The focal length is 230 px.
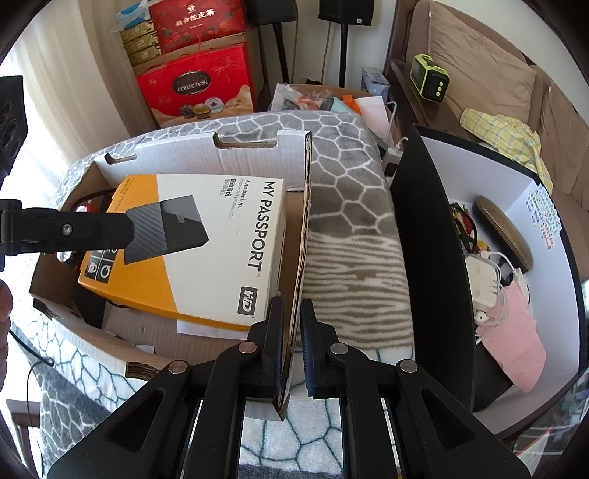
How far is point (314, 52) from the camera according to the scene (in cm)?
66.7

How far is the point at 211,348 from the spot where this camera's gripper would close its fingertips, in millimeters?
66

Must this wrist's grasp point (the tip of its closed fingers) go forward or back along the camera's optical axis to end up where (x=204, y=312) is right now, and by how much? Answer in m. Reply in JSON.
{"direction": "back", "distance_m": 0.020}

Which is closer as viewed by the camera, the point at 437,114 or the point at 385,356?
the point at 385,356

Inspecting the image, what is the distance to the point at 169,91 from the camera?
47.8 centimetres

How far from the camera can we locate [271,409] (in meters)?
0.07

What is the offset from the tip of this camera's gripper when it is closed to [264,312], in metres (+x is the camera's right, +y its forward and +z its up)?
(-0.012, -0.019, 0.003)

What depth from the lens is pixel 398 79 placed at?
1.673 ft

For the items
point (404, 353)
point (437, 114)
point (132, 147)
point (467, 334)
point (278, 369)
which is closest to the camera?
point (278, 369)

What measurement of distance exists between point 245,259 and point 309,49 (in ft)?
3.15

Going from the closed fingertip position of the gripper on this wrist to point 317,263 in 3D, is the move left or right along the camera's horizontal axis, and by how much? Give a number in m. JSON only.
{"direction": "right", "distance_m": 0.023}

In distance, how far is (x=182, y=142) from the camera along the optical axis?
168 mm

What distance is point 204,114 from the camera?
22.43 inches

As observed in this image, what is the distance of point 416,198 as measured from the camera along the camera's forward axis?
21.8 centimetres

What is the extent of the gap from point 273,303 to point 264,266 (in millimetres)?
21

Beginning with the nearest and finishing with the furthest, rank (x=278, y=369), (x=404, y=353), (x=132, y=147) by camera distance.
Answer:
(x=278, y=369) → (x=404, y=353) → (x=132, y=147)

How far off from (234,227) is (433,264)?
16.9 cm

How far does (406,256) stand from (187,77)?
25.69 inches

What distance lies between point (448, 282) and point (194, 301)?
180 mm

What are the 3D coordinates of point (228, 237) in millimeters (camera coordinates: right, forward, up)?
(-34, 129, 5)

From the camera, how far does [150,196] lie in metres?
0.14

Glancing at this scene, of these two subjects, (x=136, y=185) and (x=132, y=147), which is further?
(x=132, y=147)

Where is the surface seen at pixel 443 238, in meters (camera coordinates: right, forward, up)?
(0.133, 0.159, 0.006)

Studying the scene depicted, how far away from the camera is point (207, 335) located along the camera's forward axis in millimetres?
142

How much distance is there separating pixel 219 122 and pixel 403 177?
0.860 feet

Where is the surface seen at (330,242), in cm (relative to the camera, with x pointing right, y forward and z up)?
(3.5, 18.1, 0.3)

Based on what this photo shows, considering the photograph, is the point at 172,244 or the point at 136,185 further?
the point at 136,185
